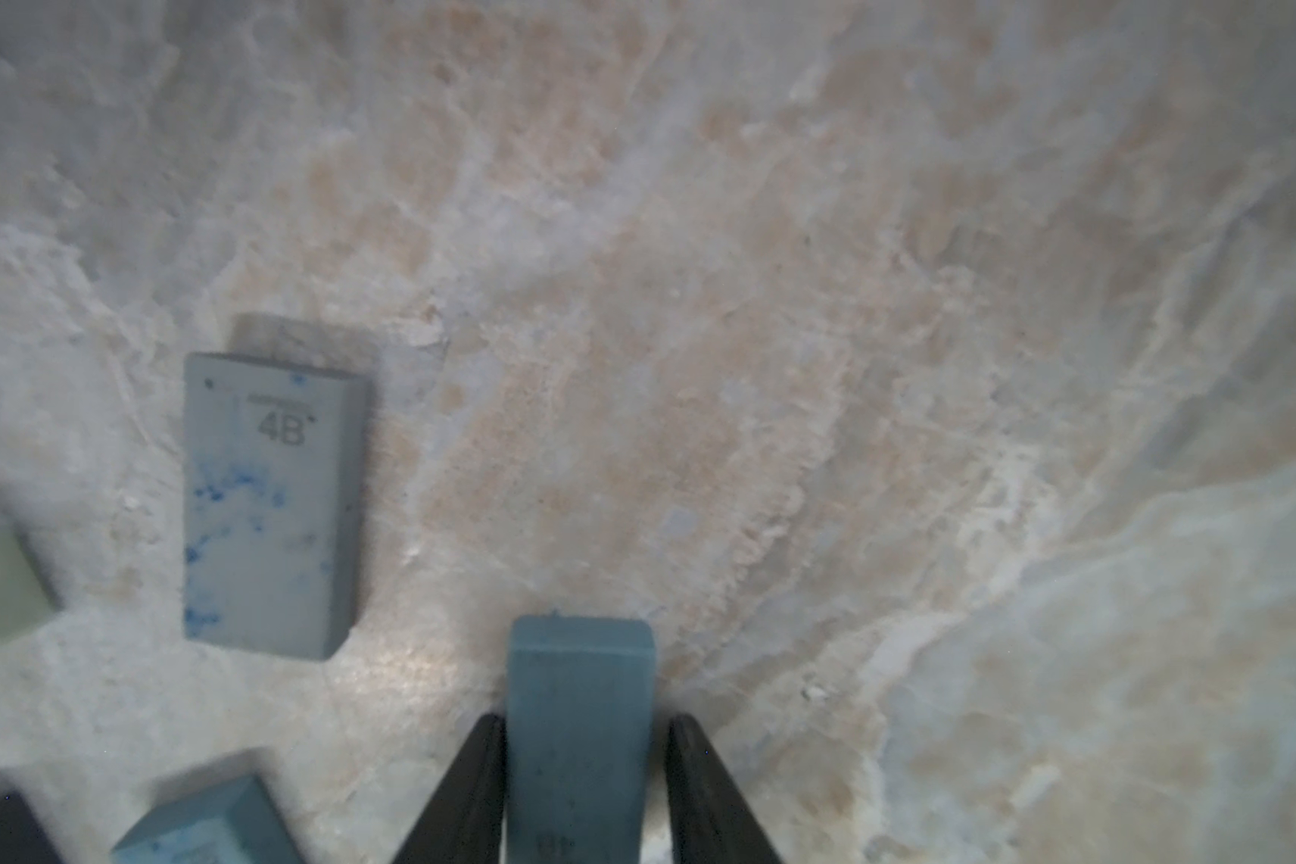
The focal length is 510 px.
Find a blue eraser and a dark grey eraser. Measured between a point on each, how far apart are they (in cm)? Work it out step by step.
Blue eraser: pixel (581, 664), depth: about 8.5 cm
Dark grey eraser: pixel (273, 418), depth: about 7.8 cm
Offset across the image: about 6.0 cm
Depth offset = 8.5 - 7.8 = 0.7 cm
Distance = sqrt(offset across the image^2 + depth offset^2) = sqrt(6.0^2 + 0.7^2) = 6.0 cm
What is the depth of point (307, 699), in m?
0.10
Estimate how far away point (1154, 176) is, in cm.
7.9
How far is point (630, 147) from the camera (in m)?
0.08
